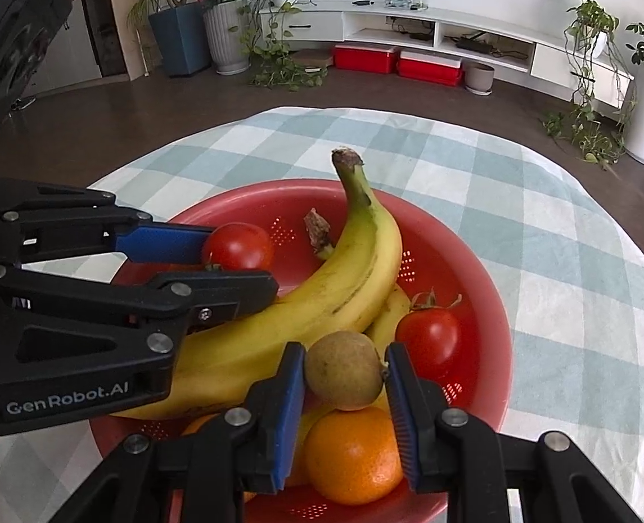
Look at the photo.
<question>I want the one farther from the camera, the spot at pixel x=360, y=422 or the spot at pixel x=82, y=55.</question>
<answer>The spot at pixel x=82, y=55.</answer>
<question>Is the spot at pixel x=543, y=81 less than 96 cm out from the lens? (yes/no)</question>
<answer>no</answer>
<question>Is the spot at pixel x=598, y=484 farther from the camera than the spot at pixel x=514, y=267? (yes/no)</question>
<answer>no</answer>
<question>How far apart, point to point, are the spot at pixel x=360, y=422 and the spot at pixel x=501, y=274?</question>
<answer>About 16.4 cm, straight-line.</answer>
<question>How far is the spot at pixel x=598, y=484 away from the spot at pixel x=82, y=55?</question>
<answer>About 384.9 cm, straight-line.</answer>
<question>Which sits further from the lens, the spot at pixel x=89, y=307 or the spot at pixel x=501, y=274?</question>
<answer>The spot at pixel x=501, y=274, it's more distant.</answer>
